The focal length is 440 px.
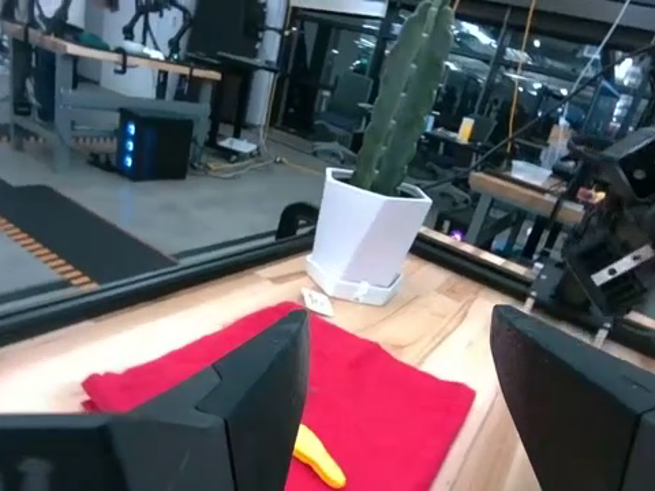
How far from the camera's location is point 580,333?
0.620 metres

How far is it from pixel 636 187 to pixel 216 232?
8.357 feet

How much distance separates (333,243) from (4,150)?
3.514 m

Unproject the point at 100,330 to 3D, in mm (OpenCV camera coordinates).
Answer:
(-197, 75, 397)

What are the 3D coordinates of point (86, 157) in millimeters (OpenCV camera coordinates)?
(-1805, -661, 3445)

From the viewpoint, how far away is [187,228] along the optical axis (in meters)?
2.689

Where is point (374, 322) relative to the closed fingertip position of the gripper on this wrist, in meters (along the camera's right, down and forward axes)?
(0.039, 0.072, 0.414)

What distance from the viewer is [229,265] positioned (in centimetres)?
54.7

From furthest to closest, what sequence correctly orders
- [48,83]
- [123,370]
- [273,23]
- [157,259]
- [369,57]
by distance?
[369,57], [273,23], [48,83], [157,259], [123,370]

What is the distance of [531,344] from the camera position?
82 millimetres

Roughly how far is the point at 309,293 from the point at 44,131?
3239 millimetres

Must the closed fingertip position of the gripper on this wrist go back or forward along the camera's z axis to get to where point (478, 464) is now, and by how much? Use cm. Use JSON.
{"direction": "forward", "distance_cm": 23.8}

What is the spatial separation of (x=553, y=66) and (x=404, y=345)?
4.595 meters

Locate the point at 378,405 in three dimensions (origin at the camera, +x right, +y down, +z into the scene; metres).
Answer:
(0.045, 0.139, 0.380)

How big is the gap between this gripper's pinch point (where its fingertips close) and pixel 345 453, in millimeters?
256

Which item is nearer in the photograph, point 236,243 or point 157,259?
point 157,259

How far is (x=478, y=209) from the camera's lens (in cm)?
199.6

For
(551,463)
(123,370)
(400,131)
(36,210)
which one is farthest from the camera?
(36,210)

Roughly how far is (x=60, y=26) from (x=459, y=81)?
11.480 feet

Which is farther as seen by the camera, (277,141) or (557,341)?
(277,141)

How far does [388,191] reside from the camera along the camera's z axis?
0.543 meters

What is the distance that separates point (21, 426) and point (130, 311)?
1.407 ft

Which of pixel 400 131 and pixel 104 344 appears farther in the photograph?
pixel 400 131

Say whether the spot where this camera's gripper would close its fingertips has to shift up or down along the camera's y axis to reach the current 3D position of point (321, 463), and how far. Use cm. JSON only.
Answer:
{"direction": "down", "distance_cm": 13.0}

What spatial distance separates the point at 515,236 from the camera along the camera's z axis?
2.874m

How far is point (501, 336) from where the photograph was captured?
0.316 ft

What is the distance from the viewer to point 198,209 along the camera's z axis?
9.913 ft
